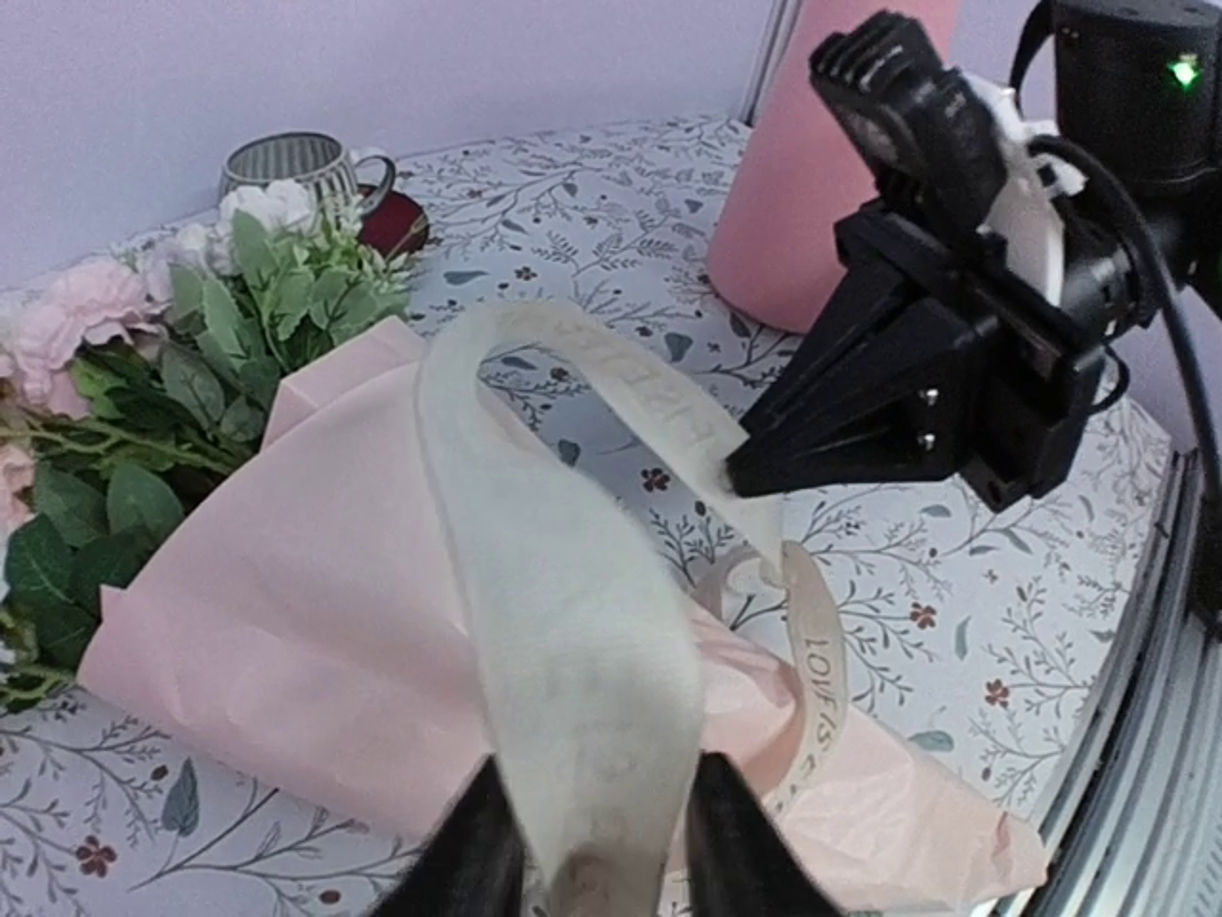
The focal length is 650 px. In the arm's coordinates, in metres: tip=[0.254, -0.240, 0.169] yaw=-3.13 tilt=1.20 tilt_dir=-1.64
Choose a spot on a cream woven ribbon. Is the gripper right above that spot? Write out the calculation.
Cream woven ribbon: pixel (613, 810)
Going straight down, the gripper lands at: (607, 779)
Error right in the picture ≈ -0.002 m
Error up in the picture ≈ -0.009 m
Picture right, in the arm's axes = (cos(yaw), sin(yaw)) = (cos(-3.13), sin(-3.13)) = (-1.000, -0.012)
Picture up, in the arm's axes = (-sin(yaw), cos(yaw)) = (0.012, -1.000)
Move = error right × picture right + error up × picture up = -0.002 × (-1.000, -0.012) + (-0.009) × (0.012, -1.000) = (0.002, 0.009) m
Target = tip + move = (0.254, -0.240) + (0.002, 0.009) = (0.256, -0.231) m
Distance to move = √(0.002² + 0.009²) = 0.009 m
Lined up (within 0.02 m)? 0.009 < 0.02, so yes
